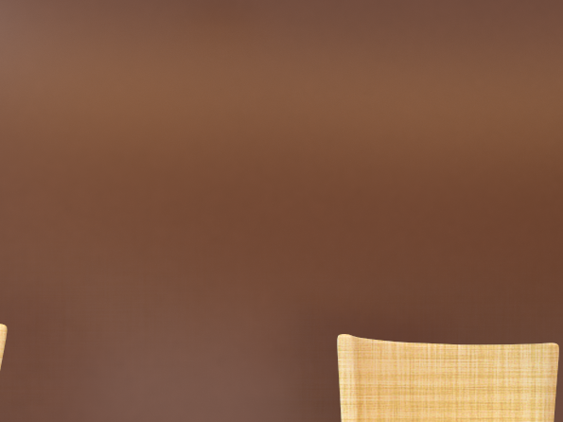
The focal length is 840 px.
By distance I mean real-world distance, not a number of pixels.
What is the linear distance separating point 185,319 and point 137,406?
40 cm

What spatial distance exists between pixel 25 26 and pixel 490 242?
2120 mm

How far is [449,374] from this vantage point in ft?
9.09

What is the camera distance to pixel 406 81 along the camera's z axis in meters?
3.58

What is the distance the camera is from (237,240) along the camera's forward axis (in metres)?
3.50

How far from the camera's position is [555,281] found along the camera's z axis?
3505mm

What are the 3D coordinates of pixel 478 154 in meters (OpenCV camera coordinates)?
(0.84, -0.24, 3.56)

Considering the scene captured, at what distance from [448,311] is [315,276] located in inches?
22.7

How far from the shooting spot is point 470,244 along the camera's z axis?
3.54m

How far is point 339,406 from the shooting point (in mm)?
3489

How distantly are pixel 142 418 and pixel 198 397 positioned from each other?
238 millimetres

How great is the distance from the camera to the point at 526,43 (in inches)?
141

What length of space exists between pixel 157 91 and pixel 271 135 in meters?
0.51

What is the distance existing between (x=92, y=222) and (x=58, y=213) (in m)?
0.14

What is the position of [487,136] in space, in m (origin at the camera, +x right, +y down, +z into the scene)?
(0.88, -0.32, 3.57)

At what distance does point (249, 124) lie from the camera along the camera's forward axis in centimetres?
353

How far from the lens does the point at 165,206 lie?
347 cm

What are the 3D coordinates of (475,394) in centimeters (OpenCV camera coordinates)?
(64, 60, 275)

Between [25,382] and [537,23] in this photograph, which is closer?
[25,382]

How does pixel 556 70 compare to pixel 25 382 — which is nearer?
pixel 25 382
